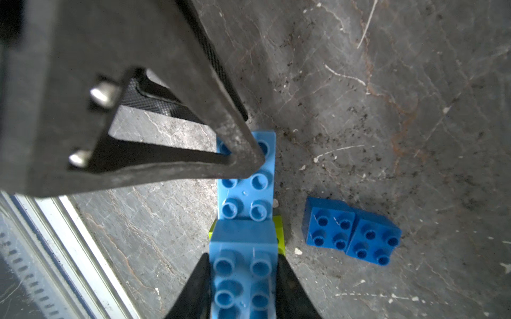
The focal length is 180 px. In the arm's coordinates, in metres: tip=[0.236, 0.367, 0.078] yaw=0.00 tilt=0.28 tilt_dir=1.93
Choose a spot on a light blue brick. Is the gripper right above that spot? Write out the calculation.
Light blue brick: at (242, 273)
Going straight down, the gripper lands at: (247, 262)
Error right in the image ≈ -0.001 m
Error up in the image ≈ 0.004 m
Image right, in the arm's axes = (cos(yaw), sin(yaw)) = (cos(0.00), sin(0.00)) = (1.000, 0.000)
Image up, in the arm's axes = (-sin(yaw), cos(yaw)) = (0.000, 1.000)
Move = error right * image right + error up * image up = -0.001 * (1.000, 0.000) + 0.004 * (0.000, 1.000) = (-0.001, 0.004) m
New position = tip + move = (0.236, 0.367) + (-0.001, 0.004) = (0.235, 0.371) m
Length of the move = sqrt((-0.001)^2 + 0.004^2) = 0.004 m
Lined up (within 0.02 m)? 0.004 < 0.02, so yes
